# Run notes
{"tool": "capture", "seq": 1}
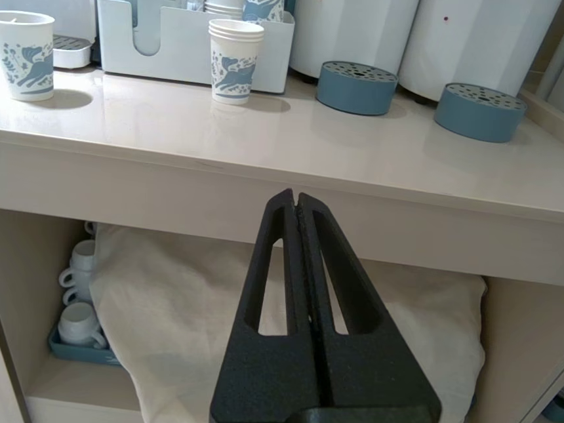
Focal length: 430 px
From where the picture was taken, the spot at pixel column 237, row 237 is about 51.3 centimeters away.
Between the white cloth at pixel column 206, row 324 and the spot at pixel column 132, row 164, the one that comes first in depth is the spot at pixel column 132, row 164.
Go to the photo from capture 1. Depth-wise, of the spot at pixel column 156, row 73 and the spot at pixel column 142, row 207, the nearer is the spot at pixel column 142, row 207.
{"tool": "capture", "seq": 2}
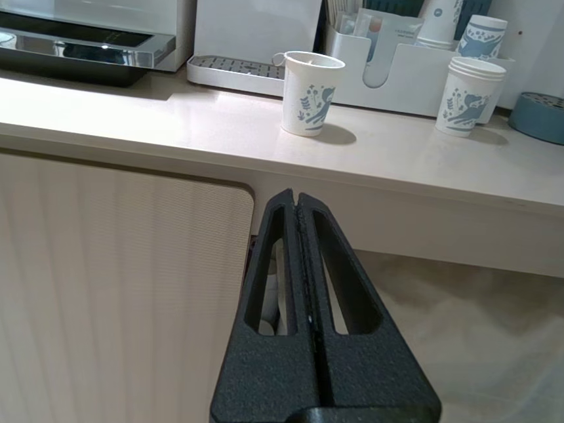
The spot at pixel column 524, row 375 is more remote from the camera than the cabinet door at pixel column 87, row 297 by 21.1 centimeters.
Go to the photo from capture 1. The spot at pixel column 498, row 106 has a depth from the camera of 63.1 centimeters.
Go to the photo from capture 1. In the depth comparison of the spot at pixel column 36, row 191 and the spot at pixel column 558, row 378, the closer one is the spot at pixel column 36, row 191.
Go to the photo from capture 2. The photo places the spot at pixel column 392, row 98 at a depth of 69.1 centimeters.
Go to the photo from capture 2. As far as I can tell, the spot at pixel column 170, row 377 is 66.7 centimeters from the camera.
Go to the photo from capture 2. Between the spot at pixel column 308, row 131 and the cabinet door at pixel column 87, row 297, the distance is 37.1 centimeters.
